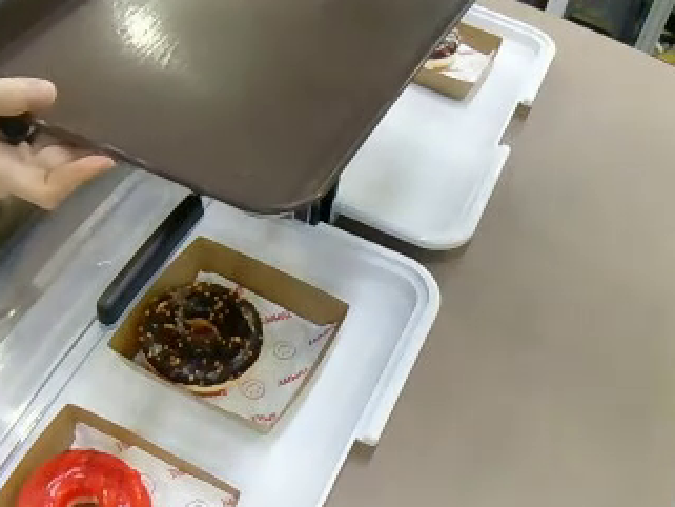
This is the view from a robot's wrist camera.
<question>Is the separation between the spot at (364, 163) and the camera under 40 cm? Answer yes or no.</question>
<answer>no</answer>
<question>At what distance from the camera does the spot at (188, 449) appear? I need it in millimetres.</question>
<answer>526 mm</answer>
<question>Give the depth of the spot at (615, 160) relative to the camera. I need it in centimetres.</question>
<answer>84 cm</answer>
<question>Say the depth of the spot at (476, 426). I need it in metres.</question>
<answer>0.58 m</answer>
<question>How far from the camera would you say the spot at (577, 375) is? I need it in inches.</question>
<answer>25 in</answer>
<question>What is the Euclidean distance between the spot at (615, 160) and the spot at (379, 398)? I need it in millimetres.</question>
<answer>459 mm</answer>
